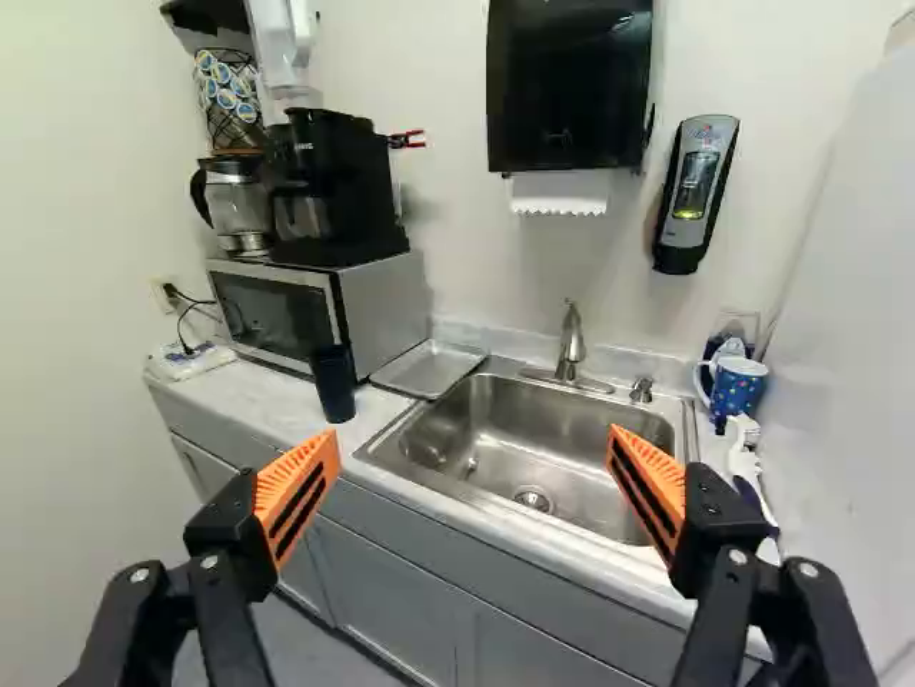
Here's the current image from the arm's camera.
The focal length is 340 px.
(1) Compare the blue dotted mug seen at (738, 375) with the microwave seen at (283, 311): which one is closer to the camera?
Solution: The blue dotted mug.
